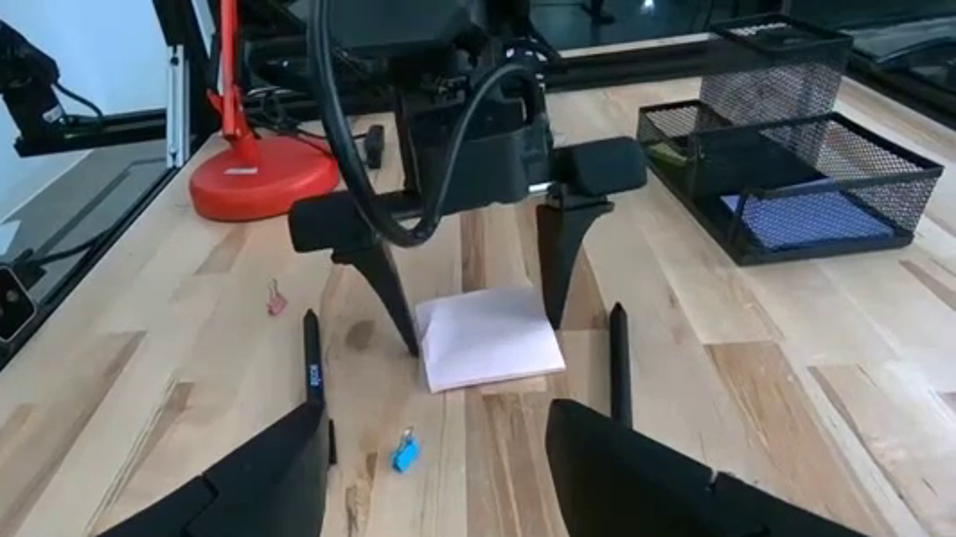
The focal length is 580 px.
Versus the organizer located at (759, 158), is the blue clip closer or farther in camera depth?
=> closer
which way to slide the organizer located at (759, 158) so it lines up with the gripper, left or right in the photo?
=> left
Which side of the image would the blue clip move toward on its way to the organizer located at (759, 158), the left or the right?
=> right
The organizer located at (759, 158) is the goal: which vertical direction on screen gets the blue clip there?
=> up
